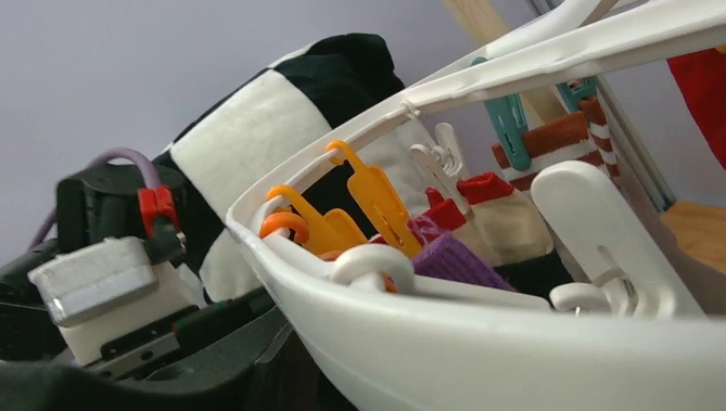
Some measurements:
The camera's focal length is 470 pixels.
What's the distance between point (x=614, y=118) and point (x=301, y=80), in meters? Approximately 0.536 m.
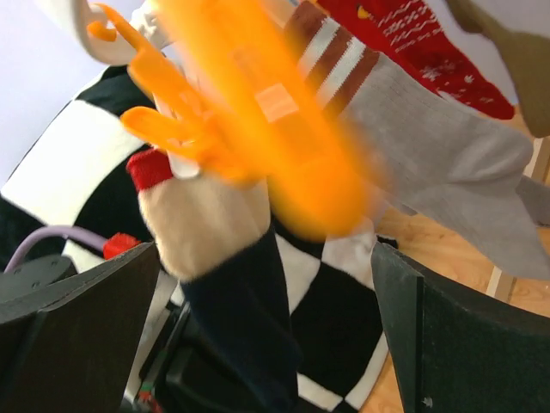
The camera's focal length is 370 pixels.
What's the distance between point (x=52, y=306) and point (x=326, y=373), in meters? Approximately 0.497 m.
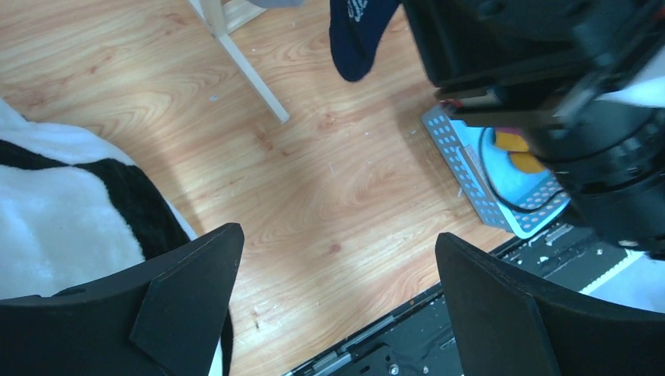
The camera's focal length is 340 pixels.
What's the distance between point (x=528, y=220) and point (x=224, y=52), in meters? Approximately 0.455 m.
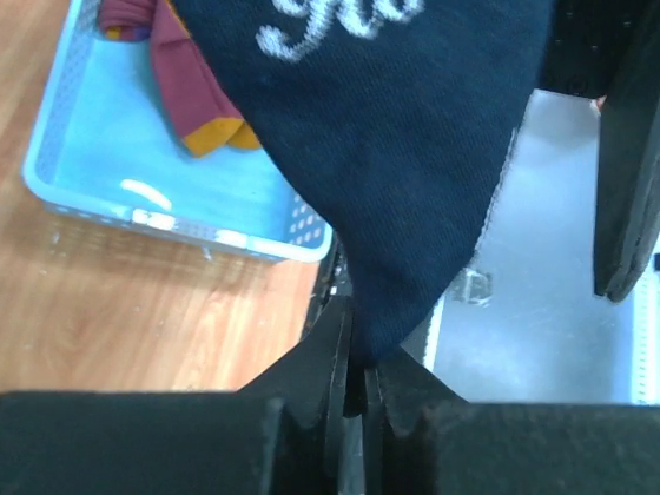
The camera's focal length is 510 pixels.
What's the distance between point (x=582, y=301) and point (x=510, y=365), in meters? Approximately 0.163 m.
